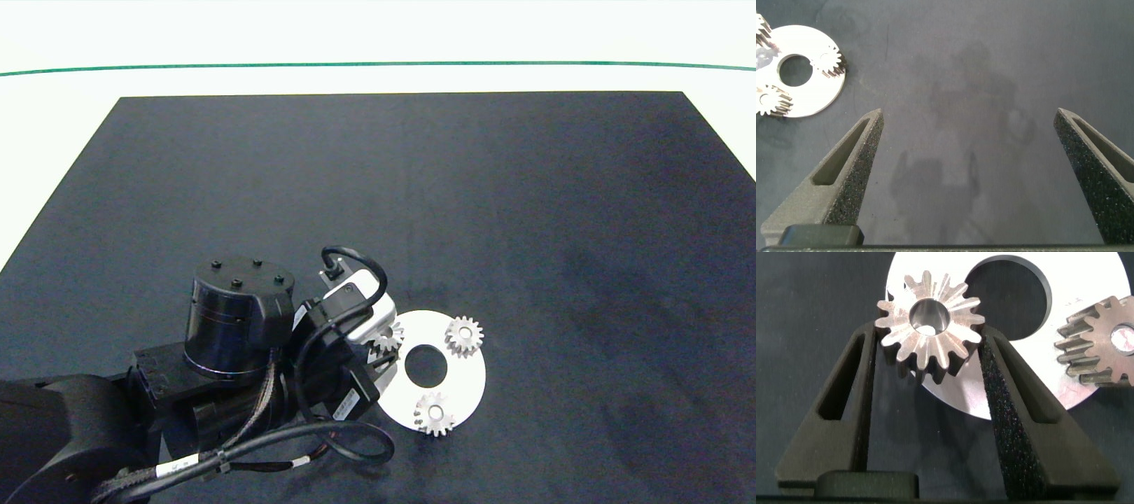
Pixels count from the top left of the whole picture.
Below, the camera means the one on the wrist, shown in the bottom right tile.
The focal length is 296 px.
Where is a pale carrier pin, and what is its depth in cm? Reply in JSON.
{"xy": [1126, 337], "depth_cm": 13.5}
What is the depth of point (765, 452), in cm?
16.6
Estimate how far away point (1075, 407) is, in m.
0.164
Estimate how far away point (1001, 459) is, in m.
0.095
